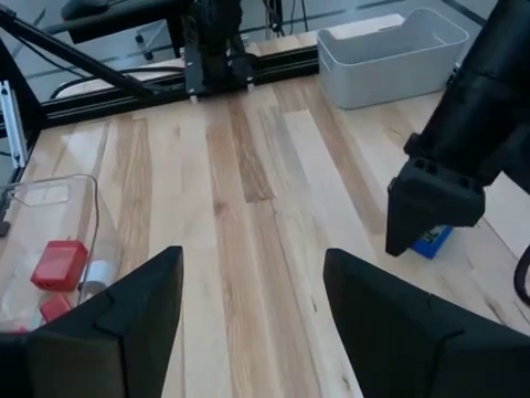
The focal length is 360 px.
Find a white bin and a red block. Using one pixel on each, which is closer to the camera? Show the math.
White bin: pixel (389, 65), depth ≈ 52.4 cm
Red block: pixel (64, 255), depth ≈ 42.9 cm
Comparison: 42.9 < 52.4
Answer: red block
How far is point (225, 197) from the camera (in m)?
0.49
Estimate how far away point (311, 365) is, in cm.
32.9
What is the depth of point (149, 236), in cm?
46.8
